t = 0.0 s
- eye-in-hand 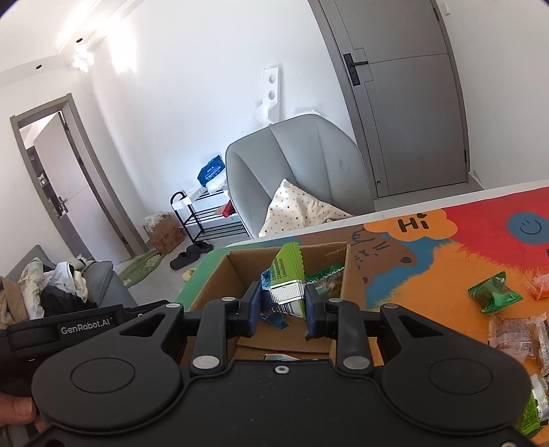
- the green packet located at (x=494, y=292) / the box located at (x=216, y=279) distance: 0.32m.
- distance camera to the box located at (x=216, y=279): 0.29m.
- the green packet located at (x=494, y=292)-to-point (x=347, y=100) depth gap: 1.37m.
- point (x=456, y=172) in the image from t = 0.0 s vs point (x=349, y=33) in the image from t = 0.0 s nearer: Point (x=349, y=33) in the image from t = 0.0 s.
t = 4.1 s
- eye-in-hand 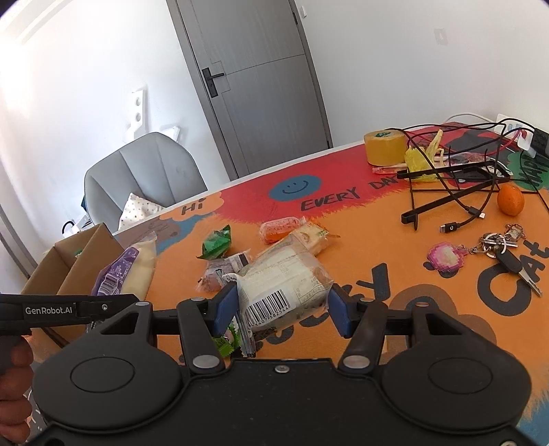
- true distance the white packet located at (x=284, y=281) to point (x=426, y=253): 0.20m.
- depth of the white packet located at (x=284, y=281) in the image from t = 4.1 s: 0.13m.
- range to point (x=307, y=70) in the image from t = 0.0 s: 1.51m.
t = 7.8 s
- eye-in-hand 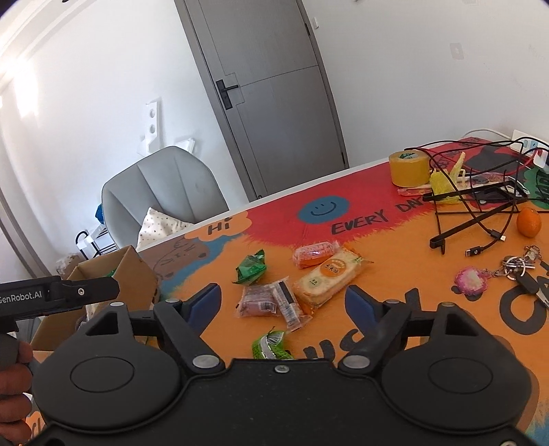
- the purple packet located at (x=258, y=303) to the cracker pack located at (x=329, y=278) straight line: 0.09m.
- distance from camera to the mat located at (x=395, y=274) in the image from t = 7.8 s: 0.28m.
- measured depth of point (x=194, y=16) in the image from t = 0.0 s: 1.37m.
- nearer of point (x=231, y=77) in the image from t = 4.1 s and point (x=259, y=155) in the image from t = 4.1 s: Point (x=231, y=77) in the image from t = 4.1 s.
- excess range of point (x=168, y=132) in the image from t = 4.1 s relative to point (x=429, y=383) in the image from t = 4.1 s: 1.59m.
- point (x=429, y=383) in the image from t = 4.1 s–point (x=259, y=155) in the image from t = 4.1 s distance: 2.00m.
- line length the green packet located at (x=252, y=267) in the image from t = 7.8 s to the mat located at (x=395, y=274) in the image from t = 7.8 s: 0.18m.
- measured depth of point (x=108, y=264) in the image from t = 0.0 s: 1.32m.
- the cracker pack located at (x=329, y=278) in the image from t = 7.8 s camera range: 0.28m.
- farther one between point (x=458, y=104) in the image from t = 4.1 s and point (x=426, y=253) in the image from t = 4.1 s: Point (x=458, y=104) in the image from t = 4.1 s.
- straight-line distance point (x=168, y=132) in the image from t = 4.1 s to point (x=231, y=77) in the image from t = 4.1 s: 0.61m.
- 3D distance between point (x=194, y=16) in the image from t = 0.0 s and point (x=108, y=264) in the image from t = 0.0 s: 1.89m.
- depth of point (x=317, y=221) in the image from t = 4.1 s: 0.35m.
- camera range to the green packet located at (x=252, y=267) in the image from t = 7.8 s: 0.33m.
